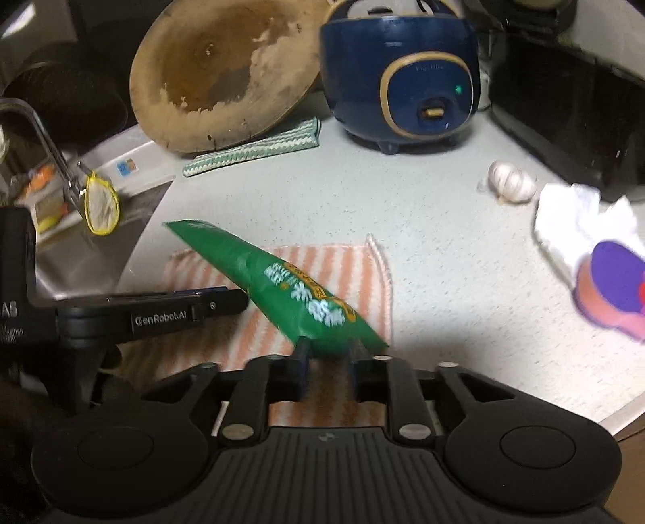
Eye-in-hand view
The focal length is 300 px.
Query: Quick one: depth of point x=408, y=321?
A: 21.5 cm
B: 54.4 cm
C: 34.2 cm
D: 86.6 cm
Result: A
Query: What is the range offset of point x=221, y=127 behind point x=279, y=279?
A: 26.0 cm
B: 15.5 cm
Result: A
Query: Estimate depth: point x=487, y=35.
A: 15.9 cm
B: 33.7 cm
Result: B
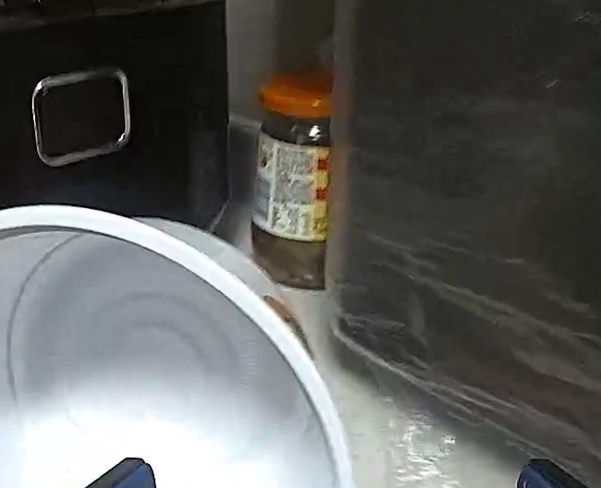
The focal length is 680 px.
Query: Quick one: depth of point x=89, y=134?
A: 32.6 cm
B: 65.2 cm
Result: A
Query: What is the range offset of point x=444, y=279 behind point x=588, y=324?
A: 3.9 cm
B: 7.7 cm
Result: A
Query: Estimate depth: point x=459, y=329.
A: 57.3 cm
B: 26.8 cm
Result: B
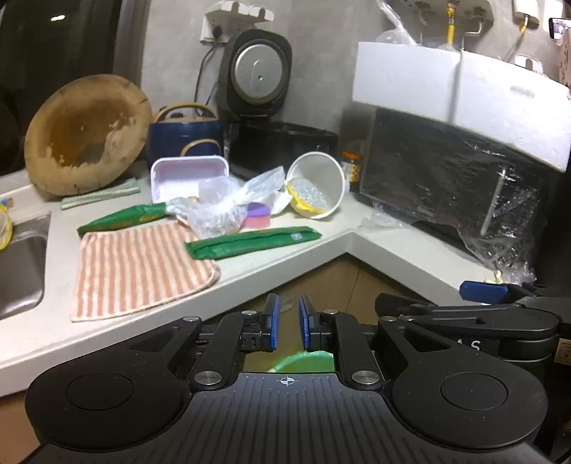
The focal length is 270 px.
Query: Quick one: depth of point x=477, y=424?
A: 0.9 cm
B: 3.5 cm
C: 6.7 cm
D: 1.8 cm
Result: B
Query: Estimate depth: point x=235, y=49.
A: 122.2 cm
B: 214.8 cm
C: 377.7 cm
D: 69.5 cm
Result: D
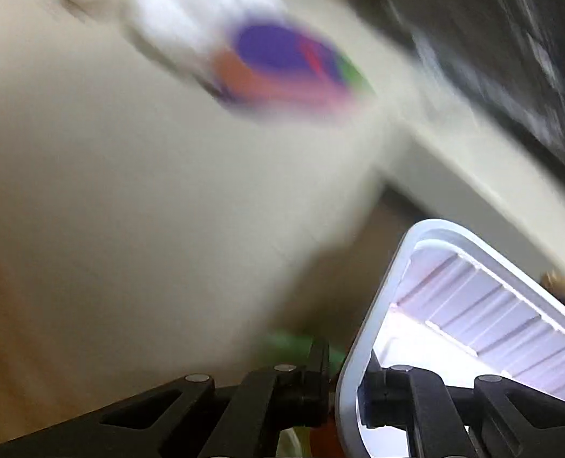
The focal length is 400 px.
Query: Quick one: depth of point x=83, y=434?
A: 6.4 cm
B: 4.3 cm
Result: A
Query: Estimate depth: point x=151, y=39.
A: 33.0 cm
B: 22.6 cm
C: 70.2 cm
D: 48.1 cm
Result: B
